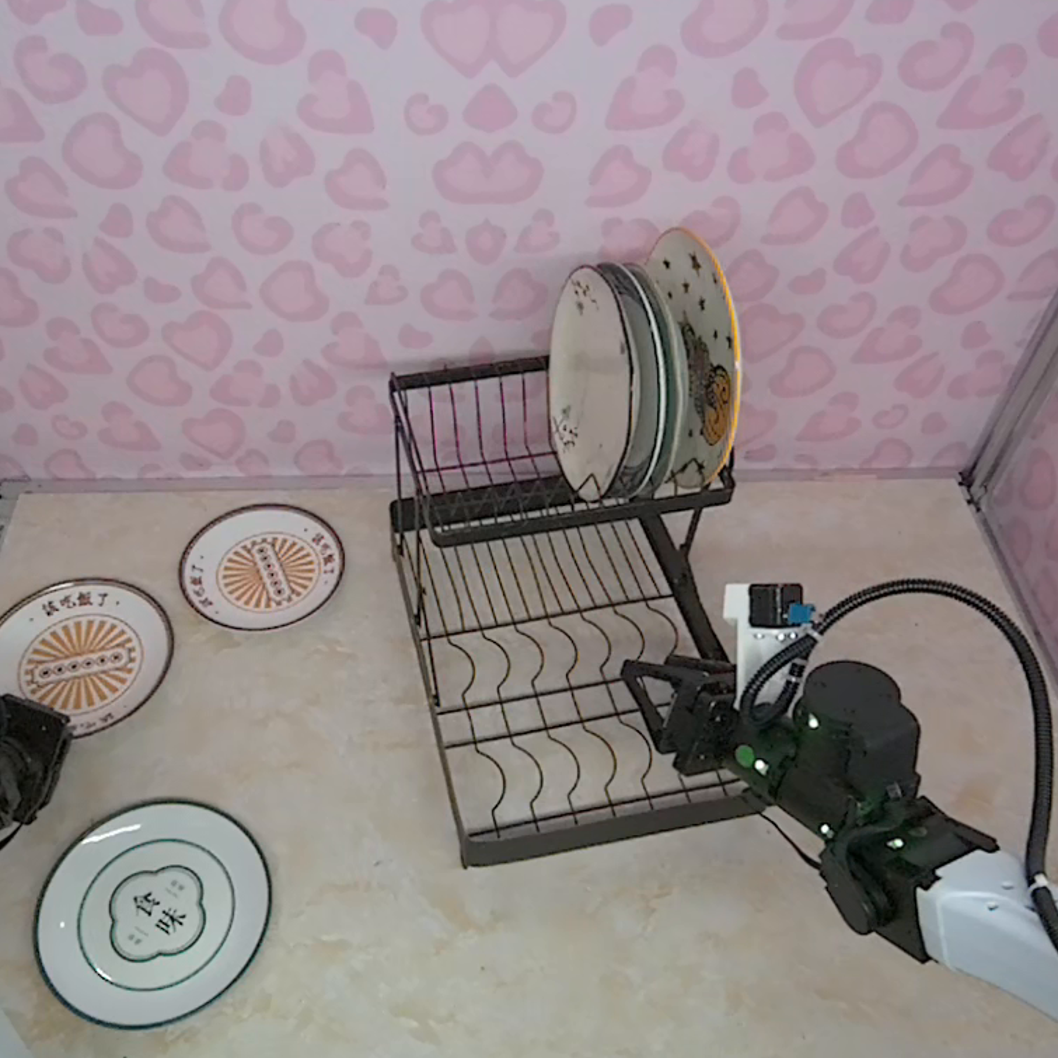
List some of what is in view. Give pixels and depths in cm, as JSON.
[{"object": "mint green flower plate", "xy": [676, 451], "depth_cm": 83.6}, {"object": "small orange sunburst plate", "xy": [254, 564], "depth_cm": 115.2}, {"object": "white plate dark green rim", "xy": [645, 324], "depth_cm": 80.9}, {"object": "white star cat plate", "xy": [692, 269], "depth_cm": 87.7}]
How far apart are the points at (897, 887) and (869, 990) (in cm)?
30.3
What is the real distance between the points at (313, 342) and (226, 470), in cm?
22.3
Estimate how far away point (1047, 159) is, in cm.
96.6
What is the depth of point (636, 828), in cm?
92.6
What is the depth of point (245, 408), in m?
1.188
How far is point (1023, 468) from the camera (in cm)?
119.8
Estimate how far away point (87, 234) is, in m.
1.024
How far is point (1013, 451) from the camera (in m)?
1.202
